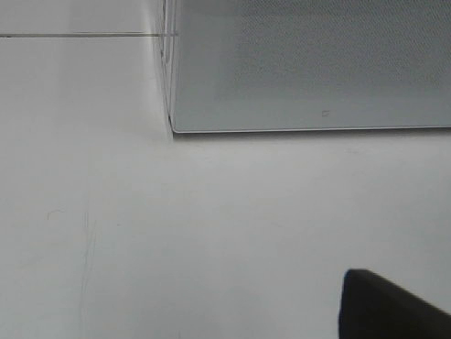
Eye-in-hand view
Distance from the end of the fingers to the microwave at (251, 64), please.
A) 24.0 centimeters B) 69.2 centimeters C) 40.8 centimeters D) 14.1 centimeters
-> C)
